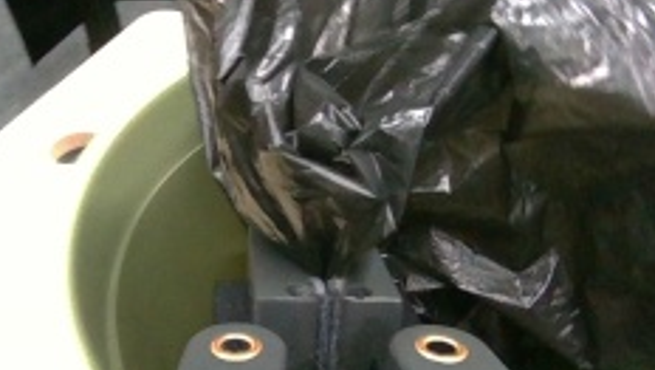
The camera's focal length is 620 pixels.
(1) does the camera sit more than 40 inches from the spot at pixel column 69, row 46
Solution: Yes.
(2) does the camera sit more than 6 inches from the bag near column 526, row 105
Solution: No.
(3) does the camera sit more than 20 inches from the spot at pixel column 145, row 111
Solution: No.
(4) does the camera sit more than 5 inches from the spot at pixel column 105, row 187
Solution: Yes.
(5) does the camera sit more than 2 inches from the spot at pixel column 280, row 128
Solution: Yes.
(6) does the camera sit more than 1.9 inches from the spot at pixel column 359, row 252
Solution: Yes.
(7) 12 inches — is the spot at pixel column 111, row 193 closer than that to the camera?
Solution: Yes.
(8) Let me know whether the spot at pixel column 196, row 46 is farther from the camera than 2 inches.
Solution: Yes.
